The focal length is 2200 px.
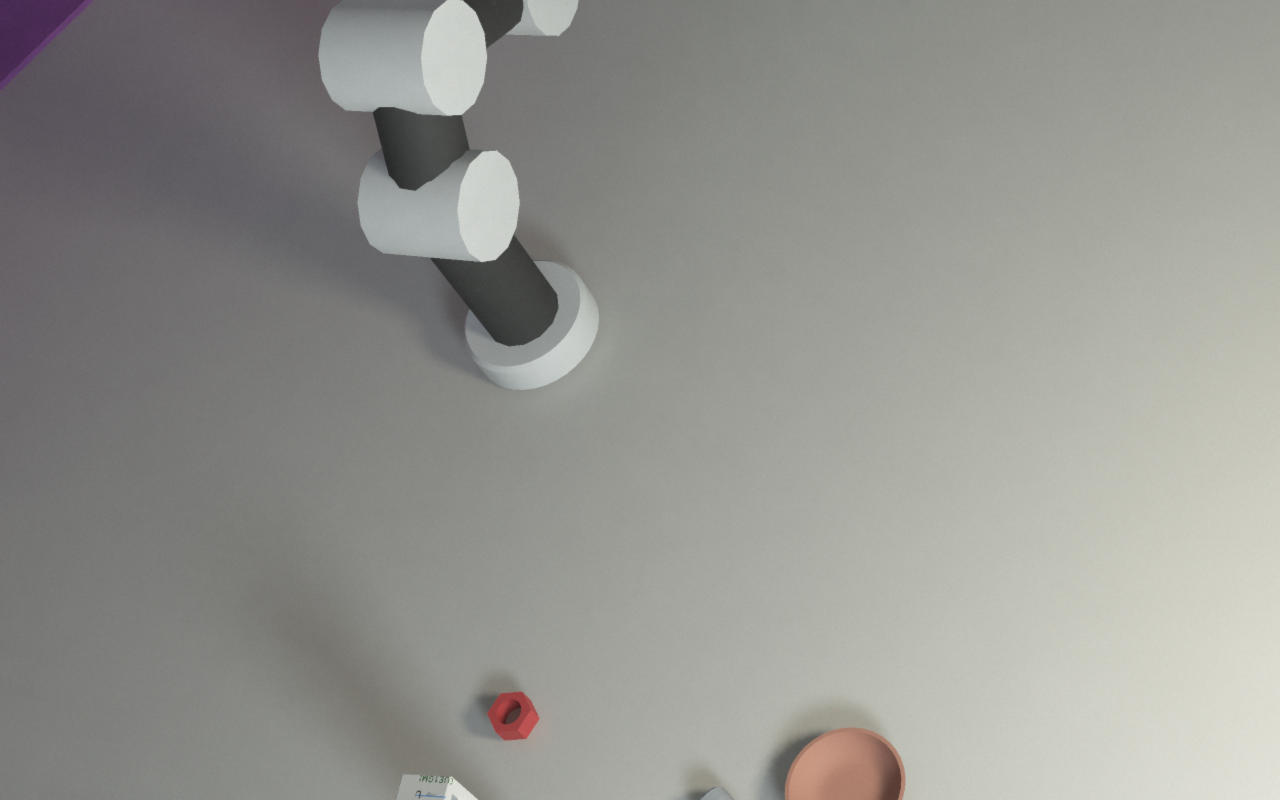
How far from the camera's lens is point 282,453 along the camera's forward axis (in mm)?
1926

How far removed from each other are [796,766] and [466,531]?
38.5cm

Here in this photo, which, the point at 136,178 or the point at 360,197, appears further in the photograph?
the point at 136,178

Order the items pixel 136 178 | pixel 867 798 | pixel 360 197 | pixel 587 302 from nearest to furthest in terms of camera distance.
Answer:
pixel 867 798, pixel 360 197, pixel 587 302, pixel 136 178

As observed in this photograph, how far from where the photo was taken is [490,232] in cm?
171.8

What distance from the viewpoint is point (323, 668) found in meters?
1.78

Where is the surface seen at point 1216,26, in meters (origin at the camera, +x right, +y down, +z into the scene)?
(0.468, -0.303, 1.786)

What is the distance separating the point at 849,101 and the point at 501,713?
1.999 feet

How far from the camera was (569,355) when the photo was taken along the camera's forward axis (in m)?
1.83

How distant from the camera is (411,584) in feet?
5.89

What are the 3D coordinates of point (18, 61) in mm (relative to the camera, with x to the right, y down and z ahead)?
(-666, -363, 2357)

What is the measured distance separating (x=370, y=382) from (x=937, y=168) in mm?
525

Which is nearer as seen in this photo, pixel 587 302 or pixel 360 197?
pixel 360 197

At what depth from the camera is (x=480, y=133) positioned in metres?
2.04

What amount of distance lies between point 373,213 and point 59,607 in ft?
1.62

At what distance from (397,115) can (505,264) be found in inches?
6.60

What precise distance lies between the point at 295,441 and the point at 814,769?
1.984 feet

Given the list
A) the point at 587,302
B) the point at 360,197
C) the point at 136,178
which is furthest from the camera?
the point at 136,178

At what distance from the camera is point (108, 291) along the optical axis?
2122 mm

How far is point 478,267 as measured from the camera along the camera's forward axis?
69.08 inches

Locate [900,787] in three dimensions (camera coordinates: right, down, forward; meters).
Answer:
(0.180, 0.267, 1.519)

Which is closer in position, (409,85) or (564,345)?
(409,85)

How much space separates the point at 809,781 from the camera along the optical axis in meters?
1.56
